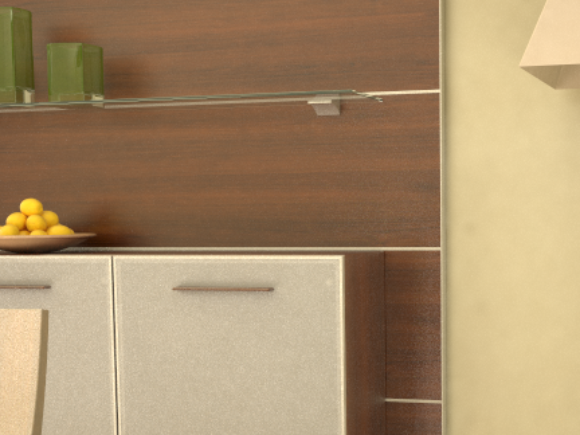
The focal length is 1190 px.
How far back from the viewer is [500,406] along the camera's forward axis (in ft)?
10.1

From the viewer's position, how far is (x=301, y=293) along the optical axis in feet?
9.42

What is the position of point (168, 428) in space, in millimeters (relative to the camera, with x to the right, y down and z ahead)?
(-306, 534, 3006)

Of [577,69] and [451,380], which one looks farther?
[451,380]

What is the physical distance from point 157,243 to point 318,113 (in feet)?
1.97

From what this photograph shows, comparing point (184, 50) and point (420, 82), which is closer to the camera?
point (420, 82)

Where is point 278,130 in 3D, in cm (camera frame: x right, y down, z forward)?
(-3, -23, 326)

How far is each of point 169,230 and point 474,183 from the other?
0.87 meters

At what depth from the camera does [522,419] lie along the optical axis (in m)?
3.06

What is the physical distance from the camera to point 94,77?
10.8 feet

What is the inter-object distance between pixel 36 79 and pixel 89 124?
0.21m

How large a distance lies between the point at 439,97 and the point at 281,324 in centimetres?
73

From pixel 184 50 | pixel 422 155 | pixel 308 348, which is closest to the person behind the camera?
pixel 308 348

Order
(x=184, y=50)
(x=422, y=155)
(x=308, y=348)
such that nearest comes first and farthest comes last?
1. (x=308, y=348)
2. (x=422, y=155)
3. (x=184, y=50)

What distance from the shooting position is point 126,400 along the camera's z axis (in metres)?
3.05

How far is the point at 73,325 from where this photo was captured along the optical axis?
10.2ft

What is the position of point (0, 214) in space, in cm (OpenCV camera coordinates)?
(-84, -1, 358)

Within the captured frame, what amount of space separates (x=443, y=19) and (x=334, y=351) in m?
0.92

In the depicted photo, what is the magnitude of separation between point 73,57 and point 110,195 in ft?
1.35

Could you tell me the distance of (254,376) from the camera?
2918 mm

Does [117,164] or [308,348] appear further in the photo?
[117,164]

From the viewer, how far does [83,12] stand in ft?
11.4

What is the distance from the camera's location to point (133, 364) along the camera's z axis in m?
3.04
